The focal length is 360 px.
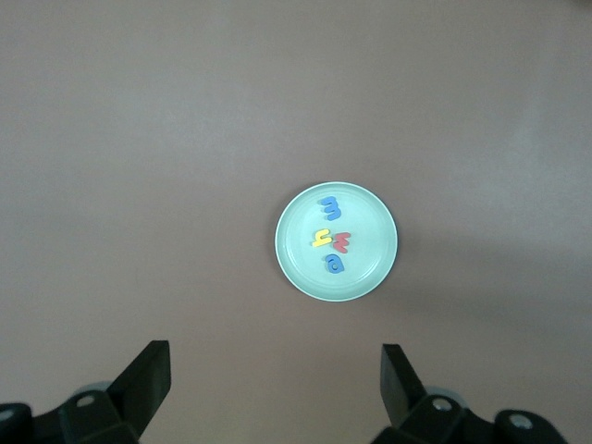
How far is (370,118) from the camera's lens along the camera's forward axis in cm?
58.8

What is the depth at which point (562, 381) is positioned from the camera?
623 millimetres

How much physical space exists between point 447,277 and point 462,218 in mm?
102

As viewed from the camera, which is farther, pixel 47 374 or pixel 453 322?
pixel 47 374

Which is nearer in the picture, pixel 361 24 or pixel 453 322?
pixel 361 24

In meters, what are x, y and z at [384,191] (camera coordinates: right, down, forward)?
(0.143, -0.057, 0.601)

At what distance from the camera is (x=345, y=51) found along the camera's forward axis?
577 millimetres

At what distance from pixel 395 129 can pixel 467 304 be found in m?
0.33

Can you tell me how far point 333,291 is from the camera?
0.61 m

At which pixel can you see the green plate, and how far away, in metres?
[378, 267], 0.603 metres

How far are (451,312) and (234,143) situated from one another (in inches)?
18.59

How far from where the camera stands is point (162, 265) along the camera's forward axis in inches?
25.03

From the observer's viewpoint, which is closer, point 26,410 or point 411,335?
point 26,410

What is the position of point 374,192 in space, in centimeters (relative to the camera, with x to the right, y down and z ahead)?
(12.6, -5.5, 60.2)

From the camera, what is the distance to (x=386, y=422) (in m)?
0.65

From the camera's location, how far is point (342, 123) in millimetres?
591

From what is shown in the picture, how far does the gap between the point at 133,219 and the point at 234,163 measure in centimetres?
20.6

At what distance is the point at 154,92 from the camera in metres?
0.60
